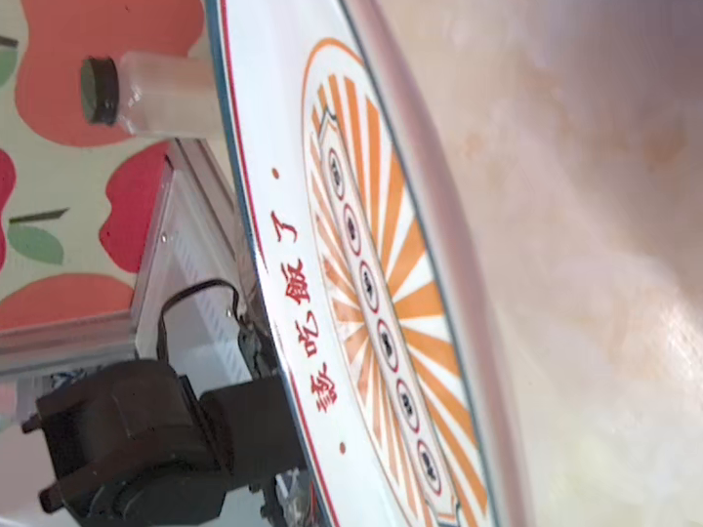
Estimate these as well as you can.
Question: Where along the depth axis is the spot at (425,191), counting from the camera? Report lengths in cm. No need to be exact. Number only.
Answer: 7

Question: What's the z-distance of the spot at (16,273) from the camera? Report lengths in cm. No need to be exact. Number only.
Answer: 74

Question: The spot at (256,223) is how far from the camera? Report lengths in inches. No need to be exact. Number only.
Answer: 9

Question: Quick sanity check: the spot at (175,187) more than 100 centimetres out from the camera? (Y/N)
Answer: N

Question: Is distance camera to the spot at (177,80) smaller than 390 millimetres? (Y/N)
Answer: N

